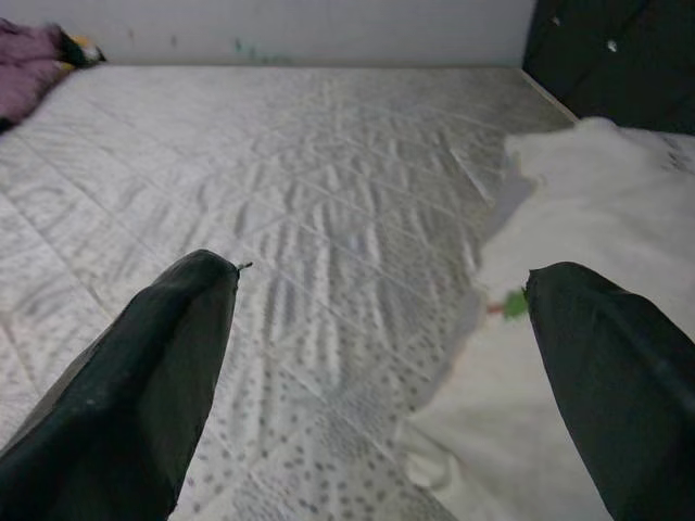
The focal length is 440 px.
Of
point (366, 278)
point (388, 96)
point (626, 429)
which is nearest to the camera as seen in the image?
point (626, 429)

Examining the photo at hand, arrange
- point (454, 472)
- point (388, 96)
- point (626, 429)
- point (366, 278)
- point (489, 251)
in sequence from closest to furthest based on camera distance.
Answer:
point (626, 429) < point (454, 472) < point (489, 251) < point (366, 278) < point (388, 96)

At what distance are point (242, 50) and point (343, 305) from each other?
1.033 m

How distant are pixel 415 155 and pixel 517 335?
0.558 m

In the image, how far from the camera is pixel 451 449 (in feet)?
1.166

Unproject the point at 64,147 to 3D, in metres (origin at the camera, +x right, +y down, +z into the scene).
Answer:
(-0.558, -0.220, 0.866)

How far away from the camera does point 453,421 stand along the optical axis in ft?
1.157

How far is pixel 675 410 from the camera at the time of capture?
61 mm

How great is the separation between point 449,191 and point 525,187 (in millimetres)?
209

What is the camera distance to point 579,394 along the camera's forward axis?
0.085 meters

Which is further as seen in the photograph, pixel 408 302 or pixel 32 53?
pixel 32 53

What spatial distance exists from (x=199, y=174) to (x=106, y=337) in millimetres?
771

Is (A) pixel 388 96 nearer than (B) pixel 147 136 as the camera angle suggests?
No

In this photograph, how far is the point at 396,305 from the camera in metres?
0.544

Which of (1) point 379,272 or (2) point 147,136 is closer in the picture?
(1) point 379,272

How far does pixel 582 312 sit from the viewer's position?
82mm

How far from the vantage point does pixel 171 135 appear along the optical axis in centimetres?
90.9

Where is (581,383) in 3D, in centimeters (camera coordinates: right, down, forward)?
(4.5, 2.4, 8.4)

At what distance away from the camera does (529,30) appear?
47.99 inches

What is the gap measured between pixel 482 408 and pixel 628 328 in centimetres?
29.7

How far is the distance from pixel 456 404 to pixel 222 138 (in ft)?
2.420

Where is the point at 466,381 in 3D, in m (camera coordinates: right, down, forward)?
(0.098, 0.101, 0.361)

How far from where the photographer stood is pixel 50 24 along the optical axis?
1192 millimetres
